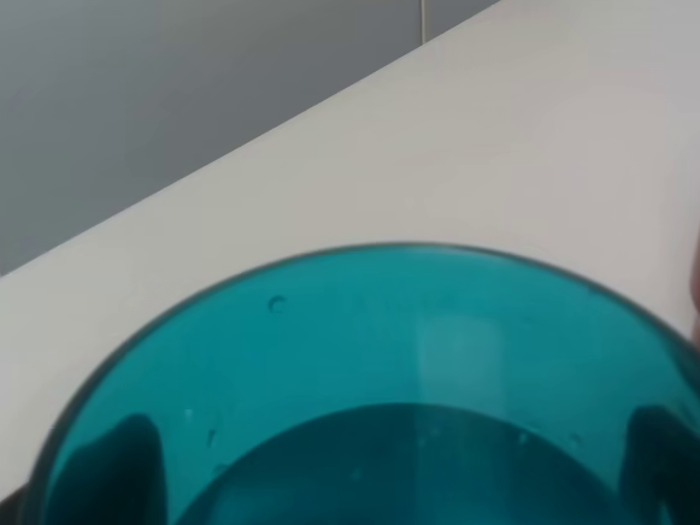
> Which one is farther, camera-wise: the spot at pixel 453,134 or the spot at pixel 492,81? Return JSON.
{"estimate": "spot at pixel 492,81"}
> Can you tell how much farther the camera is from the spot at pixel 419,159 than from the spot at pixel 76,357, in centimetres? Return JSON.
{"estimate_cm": 11.1}
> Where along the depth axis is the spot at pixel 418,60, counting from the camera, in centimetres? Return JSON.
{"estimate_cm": 47.7}
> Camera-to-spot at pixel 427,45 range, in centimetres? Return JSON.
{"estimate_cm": 50.2}
